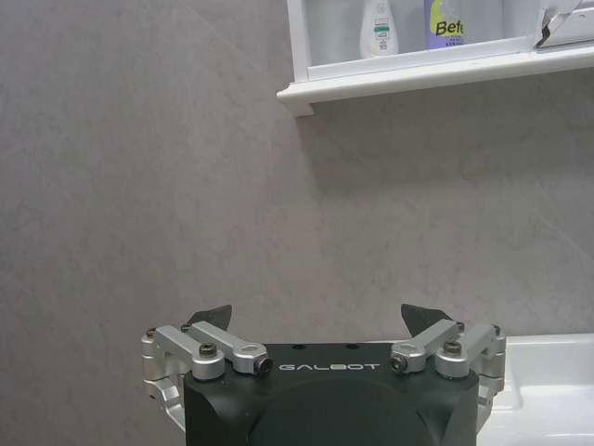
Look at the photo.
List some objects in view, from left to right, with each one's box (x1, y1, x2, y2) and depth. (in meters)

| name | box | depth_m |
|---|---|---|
| white wall shelf | [278, 0, 594, 116] | 0.437 |
| white plastic bottle | [360, 0, 398, 59] | 0.445 |
| purple bottle | [425, 0, 465, 49] | 0.433 |
| white sink | [478, 334, 594, 446] | 0.499 |

